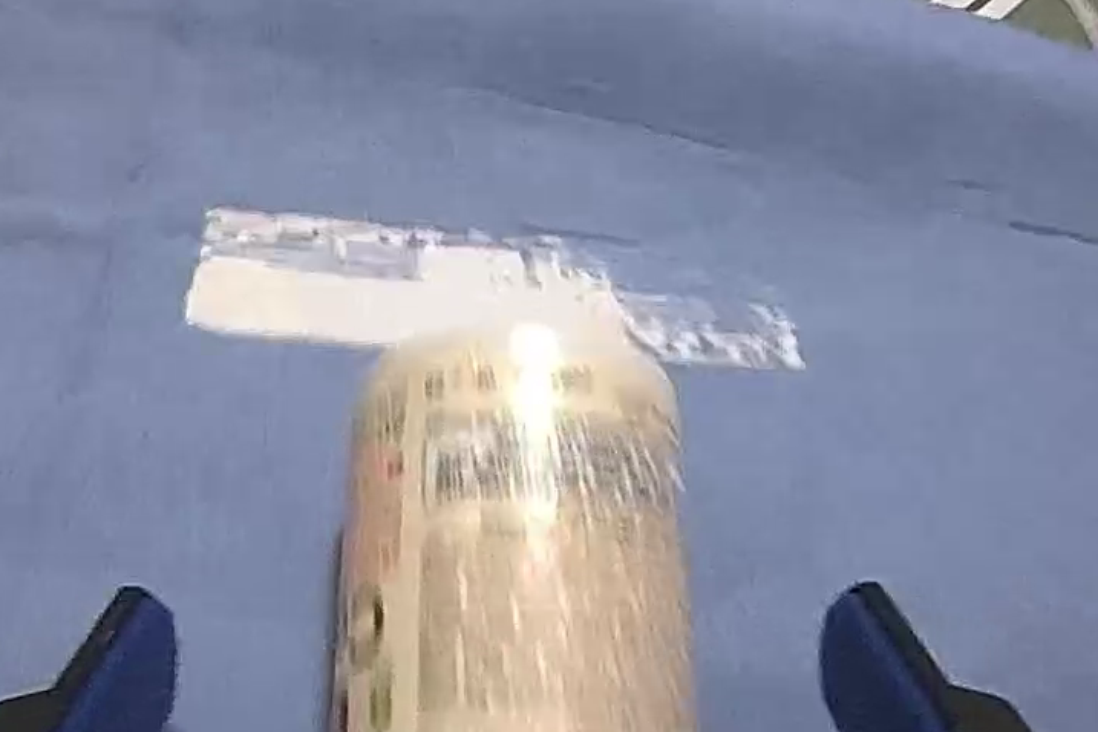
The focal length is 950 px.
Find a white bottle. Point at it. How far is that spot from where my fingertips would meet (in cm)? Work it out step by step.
Where the fingertips would meet: at (486, 605), depth ≈ 13.1 cm
White bottle: at (515, 729), depth ≈ 8.4 cm
Forward = object depth − fingertip depth = 8.4 − 13.1 = -4.7 cm
Right of the fingertips ≈ 0.3 cm
Down from the fingertips ≈ 0.0 cm
Distance = √(forward² + right² + down²) = √((-4.7)² + 0.3² + 0.0²) = 4.7 cm
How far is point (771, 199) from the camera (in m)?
0.169
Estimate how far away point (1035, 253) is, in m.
0.171
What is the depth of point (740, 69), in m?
0.173
